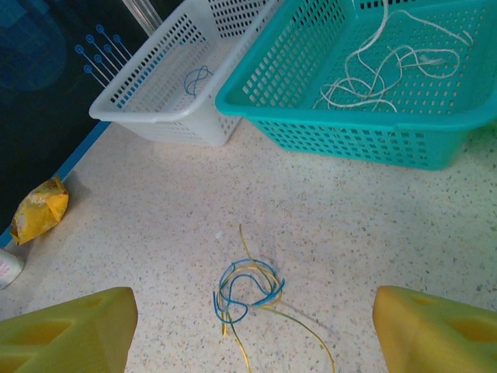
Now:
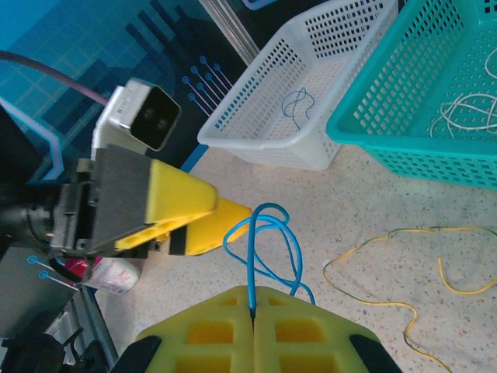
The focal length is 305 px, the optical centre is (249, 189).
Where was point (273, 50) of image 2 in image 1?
[175, 25]
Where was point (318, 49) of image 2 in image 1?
[222, 28]
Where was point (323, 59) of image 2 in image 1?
[226, 39]
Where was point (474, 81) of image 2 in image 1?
[350, 68]
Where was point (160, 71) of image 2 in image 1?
[46, 35]
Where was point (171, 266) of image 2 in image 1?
[61, 253]
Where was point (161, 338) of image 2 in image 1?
on the gripper
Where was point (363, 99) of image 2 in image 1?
[252, 75]
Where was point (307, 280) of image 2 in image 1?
[199, 253]
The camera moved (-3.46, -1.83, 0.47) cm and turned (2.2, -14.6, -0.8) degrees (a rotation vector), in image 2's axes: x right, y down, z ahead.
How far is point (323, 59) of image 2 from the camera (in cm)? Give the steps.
Match in image 1: (226, 39)
Lens distortion: small
With the camera's turn undone = (226, 39) rotated by (-2.2, 14.6, 0.8) degrees = (306, 52)
Shift in x = 306 - 323 = -17 px
Pixels from centre = 306 - 249 = 57 px
Depth = (focal length · move right - pixels from centre · move ahead) / shift = (305 · (-3.46) - 57 · 0.47) / (-17) = (-1055.3 - 26.79) / (-17) = -1082.09 / (-17) = 63.7 cm
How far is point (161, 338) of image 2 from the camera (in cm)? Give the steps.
Match in image 1: it moves with the camera, so can't triangulate
Depth ≈ 6.3 cm
